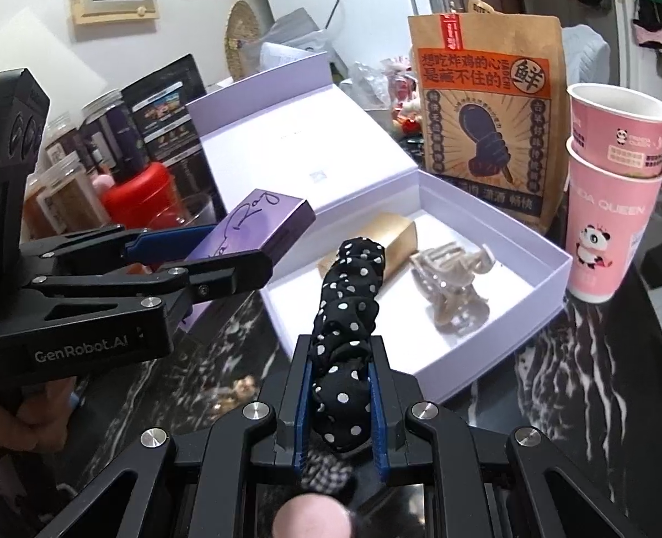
1. Has pixel (221, 347) got more than 0.2 metres of space between it and the camera?
yes
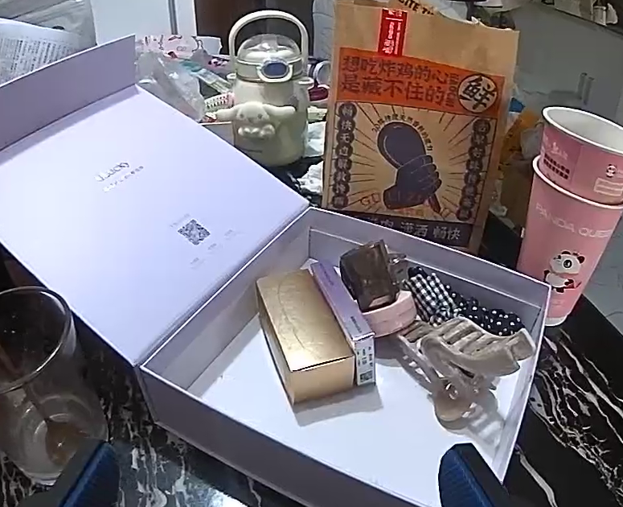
2. Has pixel (588, 214) got more than 0.8 metres of space between it and the camera?
no
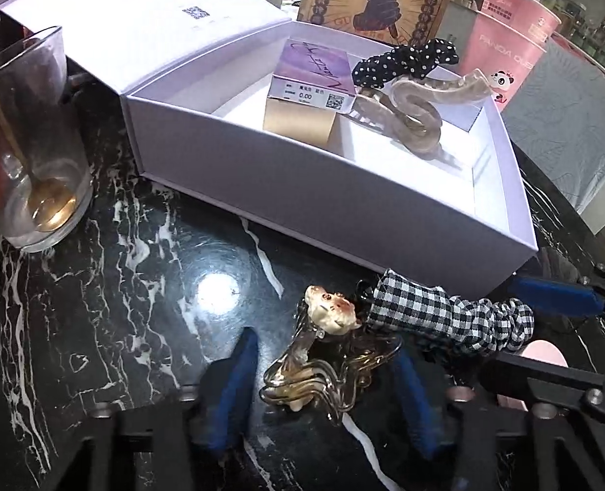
3. Has pixel (373, 159) got more than 0.42 metres of space between it and the camera?
no
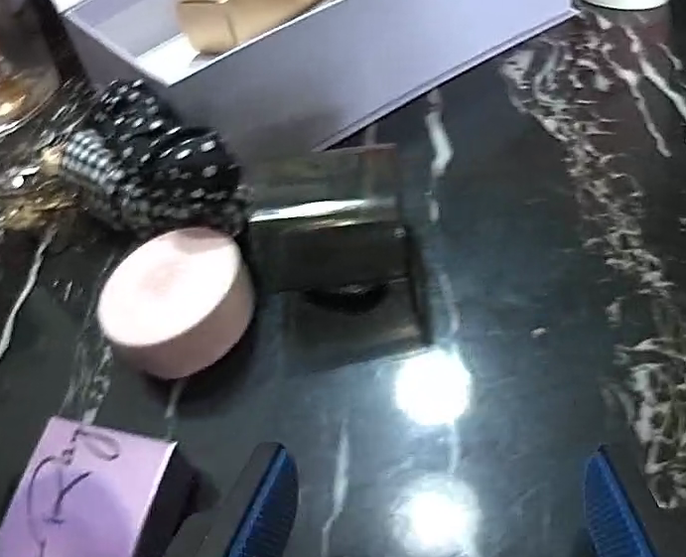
4. Has pixel (187, 377) got more than 0.1 metres of space between it and the camera?
yes
